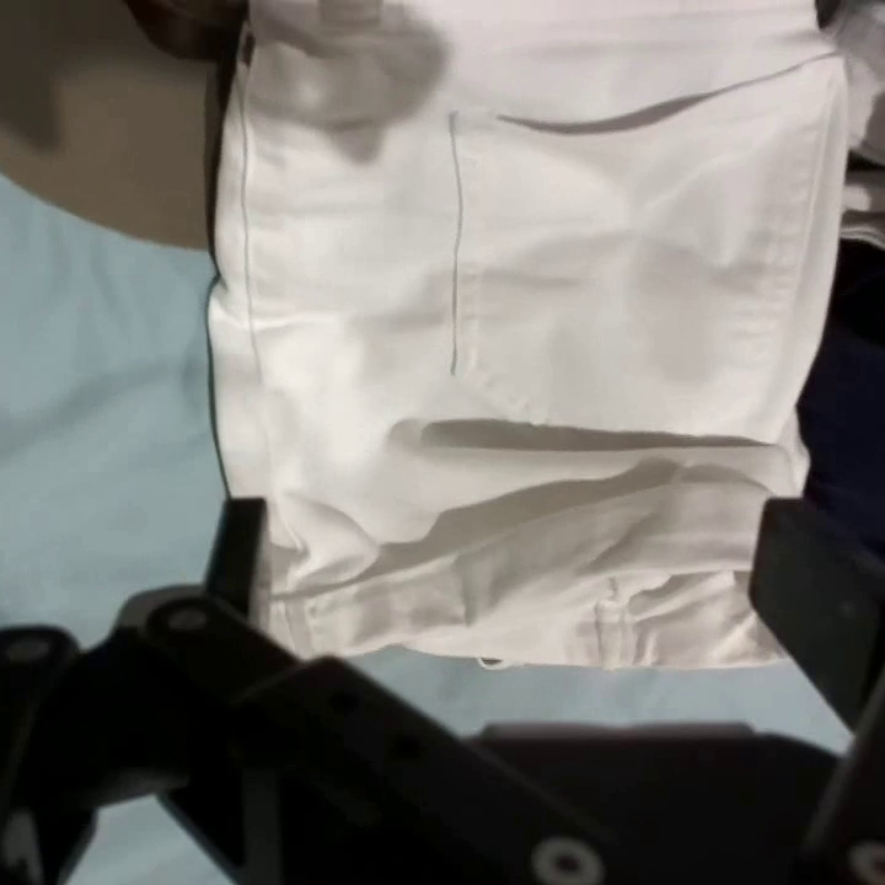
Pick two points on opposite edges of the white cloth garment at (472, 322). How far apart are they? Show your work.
Actual span ≈ 22.9 cm
Endpoints: (210, 311), (817, 338)
Span in the image = √((817 - 210)² + (338 - 311)²) = 608 px
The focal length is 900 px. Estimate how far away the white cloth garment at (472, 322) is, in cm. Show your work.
Depth = focal length × actual span / span in the image = 900 × 22.9 / 608 = 33.9 cm
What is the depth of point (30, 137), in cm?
30.5
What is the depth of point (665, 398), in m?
0.36
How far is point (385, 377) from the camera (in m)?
0.37
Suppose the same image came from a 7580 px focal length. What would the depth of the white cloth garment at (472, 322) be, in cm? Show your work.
Depth = focal length × actual span / span in the image = 7580 × 22.9 / 608 = 285.5 cm
